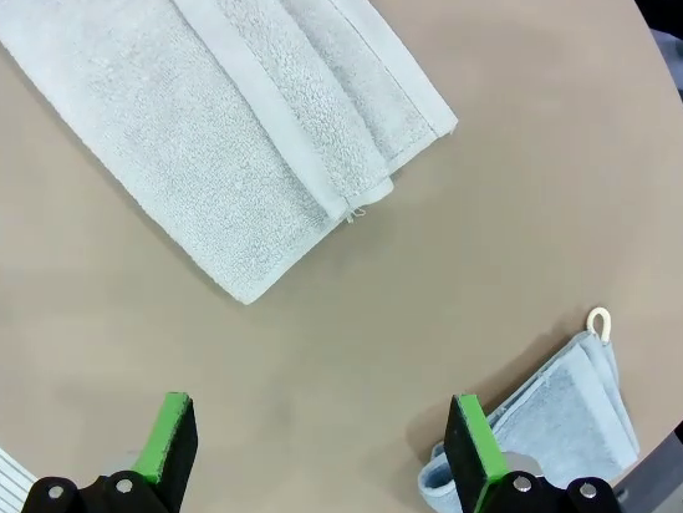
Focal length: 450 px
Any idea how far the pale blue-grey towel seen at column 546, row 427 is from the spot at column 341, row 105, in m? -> The segment joining the pale blue-grey towel seen at column 546, row 427 and the spot at column 341, row 105 has a length of 0.277 m.
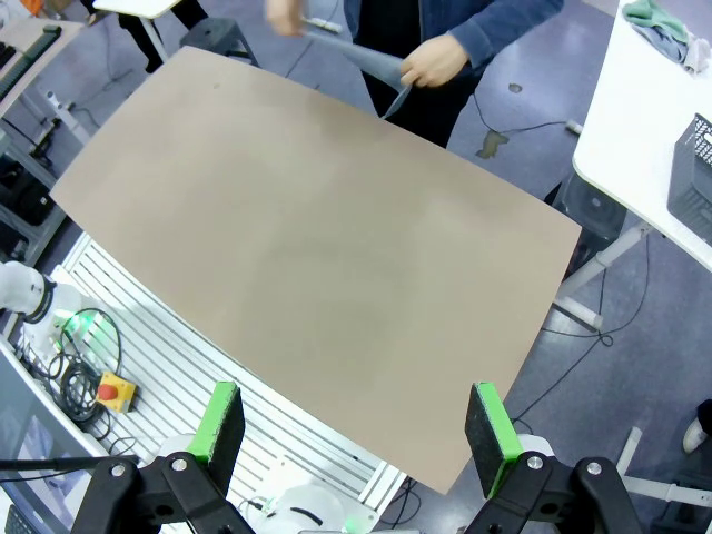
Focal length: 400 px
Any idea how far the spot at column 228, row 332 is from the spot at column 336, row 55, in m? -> The segment joining the spot at column 228, row 332 and the spot at column 336, row 55 has a length of 2.024 m.
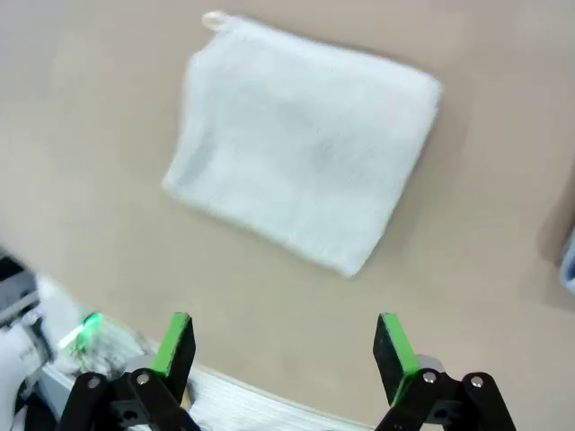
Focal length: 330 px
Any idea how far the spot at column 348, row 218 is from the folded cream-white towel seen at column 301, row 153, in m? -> The segment joining the spot at column 348, row 218 and the folded cream-white towel seen at column 301, row 153 has a length of 0.061 m.
